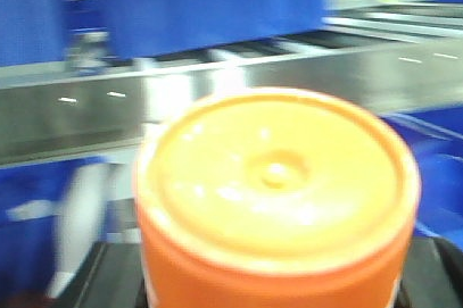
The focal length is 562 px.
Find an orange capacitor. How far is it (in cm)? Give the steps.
Location: (276, 213)
Endpoints: (142, 252), (406, 252)
Span in the image = 406 - 142 = 264 px
Actual span ≈ 4.0 cm
Distance = focal length × actual span / span in the image = 562 × 4.0 / 264 = 8.5 cm
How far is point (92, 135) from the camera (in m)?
0.740
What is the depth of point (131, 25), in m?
1.012
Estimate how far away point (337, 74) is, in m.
0.833
